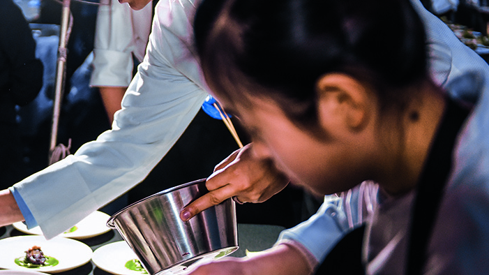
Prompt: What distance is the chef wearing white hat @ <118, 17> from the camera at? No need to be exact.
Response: 2.9 metres

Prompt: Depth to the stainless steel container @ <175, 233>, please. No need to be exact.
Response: 1.5 metres

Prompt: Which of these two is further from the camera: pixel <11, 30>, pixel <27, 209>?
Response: pixel <11, 30>

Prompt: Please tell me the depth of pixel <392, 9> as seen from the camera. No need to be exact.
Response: 1.0 metres

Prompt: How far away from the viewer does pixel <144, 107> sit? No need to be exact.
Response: 1.8 metres

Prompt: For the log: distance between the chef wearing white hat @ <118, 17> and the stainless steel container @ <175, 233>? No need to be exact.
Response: 1.5 metres

